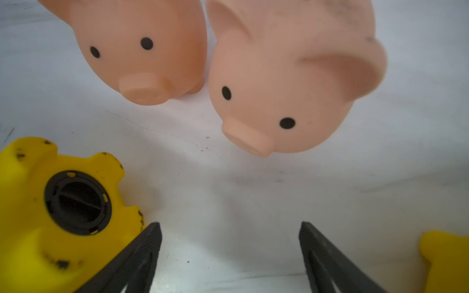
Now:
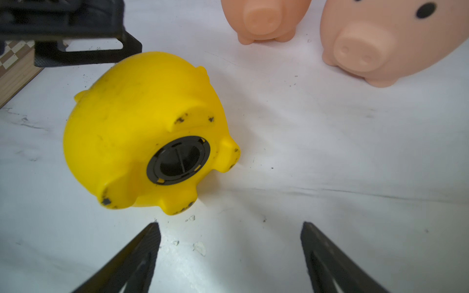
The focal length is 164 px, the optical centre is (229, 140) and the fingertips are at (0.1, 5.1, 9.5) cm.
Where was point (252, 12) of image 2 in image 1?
[129, 91]
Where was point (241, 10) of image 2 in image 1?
[117, 85]
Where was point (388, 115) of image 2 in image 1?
[295, 177]
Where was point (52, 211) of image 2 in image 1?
out of view
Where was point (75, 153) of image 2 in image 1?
out of view
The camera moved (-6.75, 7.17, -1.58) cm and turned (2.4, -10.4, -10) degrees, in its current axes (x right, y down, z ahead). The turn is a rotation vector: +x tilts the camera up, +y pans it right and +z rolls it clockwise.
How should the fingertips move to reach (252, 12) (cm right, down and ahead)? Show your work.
Same point in image 1: (129, 91)
Lens distortion: small
Without the rotation = (129, 91) rotated by (-2.4, 10.4, 10) degrees = (175, 89)
Parallax in x = 175 − 252 = -77 px
Pixels from centre = 175 − 229 = -54 px
Depth = (focal length × move right − pixels from centre × move ahead) / parallax = (164 × (-6.75) − (-54) × (-1.58)) / (-77) = (-1107 − 85.32) / (-77) = -1192.32 / (-77) = 15.5 cm
Right of the camera ≈ 2.3 cm
Down from the camera ≈ -11.3 cm
From the fingertips = (right, down, depth) − fingertips = (2.3, -11.3, 15.5) − (0.1, 5.1, 9.5) = (2.2, -16.4, 6.0) cm
Is that point where the fingertips would close? no
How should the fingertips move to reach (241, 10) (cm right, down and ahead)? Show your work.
Same point in image 1: (117, 85)
Lens distortion: small
Without the rotation = (117, 85) rotated by (-2.4, 10.4, 10) degrees = (166, 83)
Parallax in x = 166 − 241 = -75 px
Pixels from centre = 166 − 229 = -63 px
Depth = (focal length × move right − pixels from centre × move ahead) / parallax = (164 × (-6.75) − (-63) × (-1.58)) / (-75) = (-1107 − 99.54) / (-75) = -1206.54 / (-75) = 16.1 cm
Right of the camera ≈ 1.2 cm
Down from the camera ≈ -11.9 cm
From the fingertips = (right, down, depth) − fingertips = (1.2, -11.9, 16.1) − (0.1, 5.1, 9.5) = (1.1, -17.0, 6.6) cm
Is that point where the fingertips would close? no
